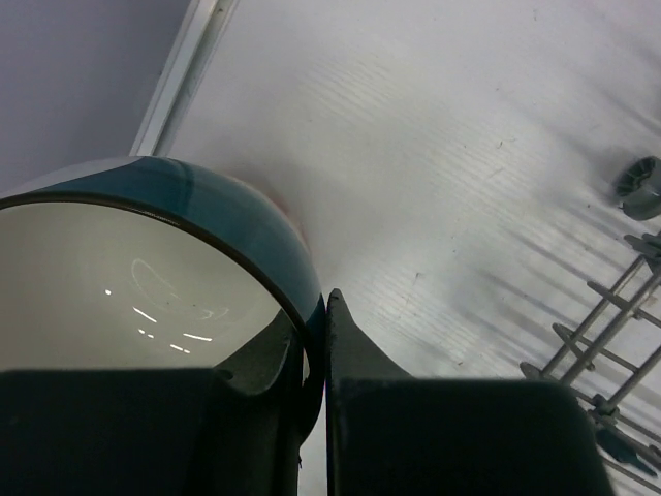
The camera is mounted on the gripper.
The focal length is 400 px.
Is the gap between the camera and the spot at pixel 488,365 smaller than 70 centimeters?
yes
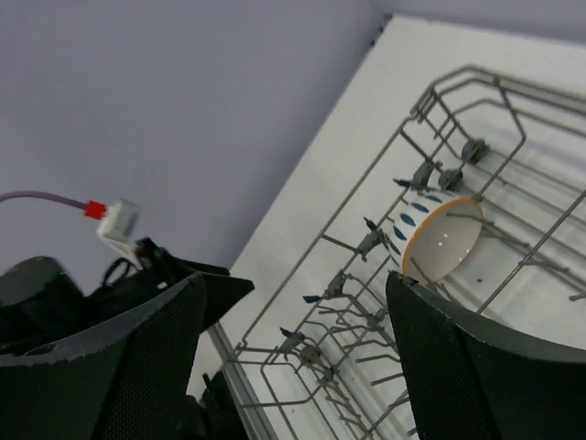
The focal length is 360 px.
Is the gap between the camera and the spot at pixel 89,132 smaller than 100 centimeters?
yes
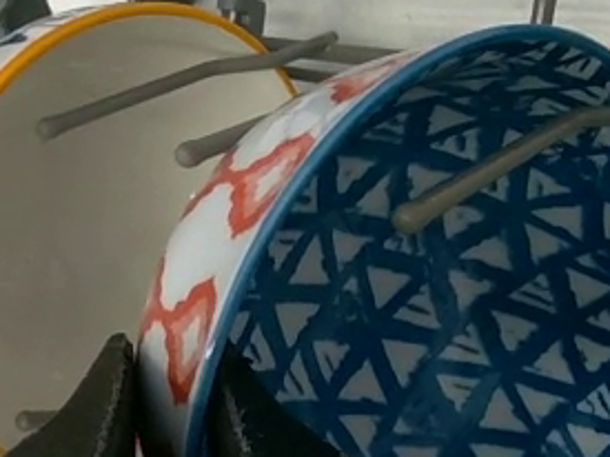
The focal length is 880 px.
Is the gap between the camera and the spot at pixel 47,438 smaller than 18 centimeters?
yes
